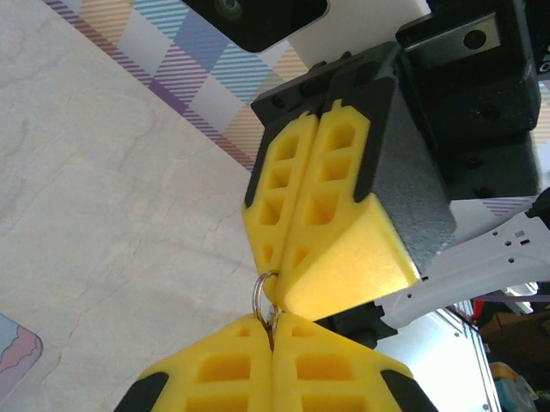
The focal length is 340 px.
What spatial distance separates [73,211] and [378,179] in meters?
0.413

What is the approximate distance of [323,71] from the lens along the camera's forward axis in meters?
0.129

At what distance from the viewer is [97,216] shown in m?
0.419

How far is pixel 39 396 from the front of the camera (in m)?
0.290

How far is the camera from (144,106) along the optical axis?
0.593 meters

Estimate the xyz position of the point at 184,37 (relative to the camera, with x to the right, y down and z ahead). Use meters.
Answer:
(-0.160, -0.317, 0.624)

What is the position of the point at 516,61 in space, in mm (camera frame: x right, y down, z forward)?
(76, -45, 103)

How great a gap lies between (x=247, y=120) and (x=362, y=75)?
599 millimetres

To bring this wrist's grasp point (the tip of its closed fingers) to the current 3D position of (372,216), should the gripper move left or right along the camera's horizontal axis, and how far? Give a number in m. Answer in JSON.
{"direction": "right", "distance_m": 0.025}

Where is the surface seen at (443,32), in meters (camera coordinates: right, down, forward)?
(0.055, -0.056, 0.106)

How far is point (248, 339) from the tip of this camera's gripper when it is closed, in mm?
19

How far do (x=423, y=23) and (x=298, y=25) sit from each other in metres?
0.042

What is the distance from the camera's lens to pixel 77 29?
660 mm

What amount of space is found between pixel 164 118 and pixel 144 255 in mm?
285

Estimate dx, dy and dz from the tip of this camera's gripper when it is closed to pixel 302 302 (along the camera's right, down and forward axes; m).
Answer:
(0.008, -0.009, 0.001)

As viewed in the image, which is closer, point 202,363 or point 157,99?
point 202,363

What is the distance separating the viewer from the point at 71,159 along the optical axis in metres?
0.441

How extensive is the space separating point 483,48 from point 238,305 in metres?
0.430

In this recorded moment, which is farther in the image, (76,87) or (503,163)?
(76,87)

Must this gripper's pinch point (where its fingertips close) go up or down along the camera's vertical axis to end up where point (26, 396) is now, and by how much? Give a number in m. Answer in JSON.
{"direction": "down", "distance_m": 0.127}

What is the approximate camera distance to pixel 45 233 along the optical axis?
1.210ft

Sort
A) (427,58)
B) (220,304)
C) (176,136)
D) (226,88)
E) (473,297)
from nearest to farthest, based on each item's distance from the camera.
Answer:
(427,58)
(473,297)
(220,304)
(176,136)
(226,88)

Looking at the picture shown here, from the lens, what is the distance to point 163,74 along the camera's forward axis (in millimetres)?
673

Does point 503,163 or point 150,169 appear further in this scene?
point 150,169

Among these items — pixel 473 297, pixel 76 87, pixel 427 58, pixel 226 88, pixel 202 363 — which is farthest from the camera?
pixel 226 88

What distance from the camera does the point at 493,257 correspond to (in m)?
0.360

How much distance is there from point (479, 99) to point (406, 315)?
35.3 cm
